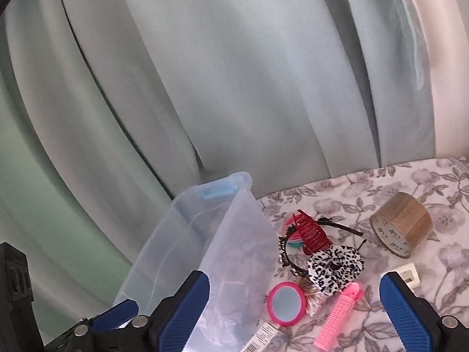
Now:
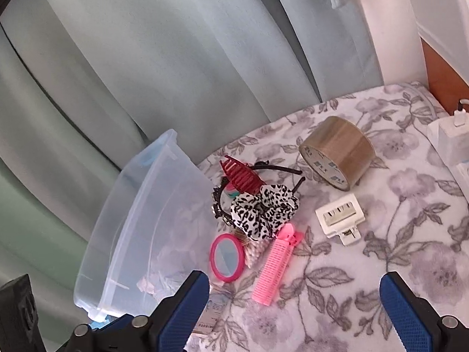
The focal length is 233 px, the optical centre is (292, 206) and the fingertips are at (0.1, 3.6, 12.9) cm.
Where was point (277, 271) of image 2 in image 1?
[340, 322]
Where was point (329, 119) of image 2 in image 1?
[401, 195]
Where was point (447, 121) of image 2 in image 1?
out of view
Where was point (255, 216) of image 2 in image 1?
[330, 274]
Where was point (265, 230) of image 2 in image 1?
[336, 287]
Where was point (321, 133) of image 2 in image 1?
[394, 207]
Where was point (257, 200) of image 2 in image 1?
[329, 258]
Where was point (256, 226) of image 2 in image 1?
[330, 283]
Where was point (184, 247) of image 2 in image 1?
[235, 285]
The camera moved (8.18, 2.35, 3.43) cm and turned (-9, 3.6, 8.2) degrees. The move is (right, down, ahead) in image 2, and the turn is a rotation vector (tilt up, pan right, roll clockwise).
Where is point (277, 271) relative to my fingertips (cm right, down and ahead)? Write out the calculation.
Same point in image 1: (340, 322)
Lens distortion: too large to triangulate
Depth ≈ 26.9 cm
Right of the camera ≈ -1.7 cm
Down from the camera ≈ 7.8 cm
Offset = (right, down, depth) - fingertips = (-1.7, 7.8, 26.9) - (0.1, 3.6, 12.9) = (-1.8, 4.2, 14.0) cm
Between the fingers? no
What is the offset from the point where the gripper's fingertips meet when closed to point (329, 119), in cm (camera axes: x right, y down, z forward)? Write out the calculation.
Same point in image 1: (401, 195)
Lens distortion: too large to triangulate
Depth ≈ 27.1 cm
Right of the camera ≈ 4.6 cm
Down from the camera ≈ -10.8 cm
Offset = (right, down, depth) - fingertips = (4.6, -10.8, 27.1) - (0.1, 3.6, 12.9) = (4.5, -14.4, 14.2) cm
Between the fingers? no
